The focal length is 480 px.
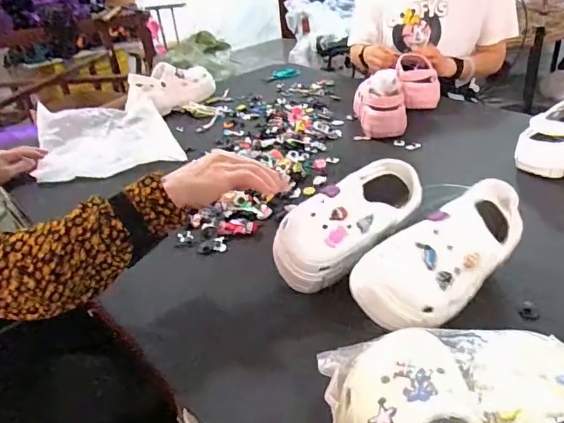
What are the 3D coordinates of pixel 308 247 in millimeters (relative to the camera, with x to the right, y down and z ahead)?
(34, 45, 599)

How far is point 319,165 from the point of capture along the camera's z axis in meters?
0.954

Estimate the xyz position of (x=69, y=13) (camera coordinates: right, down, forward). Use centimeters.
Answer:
(-110.9, -103.7, 256.4)

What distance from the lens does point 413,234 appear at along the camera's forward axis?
20.38 inches

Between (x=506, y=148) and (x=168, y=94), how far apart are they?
844mm

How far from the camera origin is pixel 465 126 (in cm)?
106.3

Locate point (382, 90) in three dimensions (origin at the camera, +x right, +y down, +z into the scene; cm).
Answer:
(22.2, -26.7, 104.1)

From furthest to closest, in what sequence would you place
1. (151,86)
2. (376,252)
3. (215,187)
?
(151,86), (215,187), (376,252)

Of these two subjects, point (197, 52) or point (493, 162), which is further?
point (197, 52)

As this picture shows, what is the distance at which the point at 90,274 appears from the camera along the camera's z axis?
0.556 m

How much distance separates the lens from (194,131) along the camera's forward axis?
1.147 m

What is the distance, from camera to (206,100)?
4.504 feet

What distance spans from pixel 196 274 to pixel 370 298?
312 millimetres

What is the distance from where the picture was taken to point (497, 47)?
1.387 m

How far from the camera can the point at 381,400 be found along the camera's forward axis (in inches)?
15.47

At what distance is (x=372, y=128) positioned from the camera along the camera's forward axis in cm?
103.4

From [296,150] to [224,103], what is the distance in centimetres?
40.4

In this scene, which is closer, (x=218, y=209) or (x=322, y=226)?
(x=322, y=226)

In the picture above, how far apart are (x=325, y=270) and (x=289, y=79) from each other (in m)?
1.000

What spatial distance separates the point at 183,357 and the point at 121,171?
0.539 metres

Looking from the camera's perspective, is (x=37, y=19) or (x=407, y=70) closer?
(x=407, y=70)

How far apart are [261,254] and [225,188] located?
155 millimetres

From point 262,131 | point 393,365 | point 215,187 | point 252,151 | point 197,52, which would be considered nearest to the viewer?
point 393,365
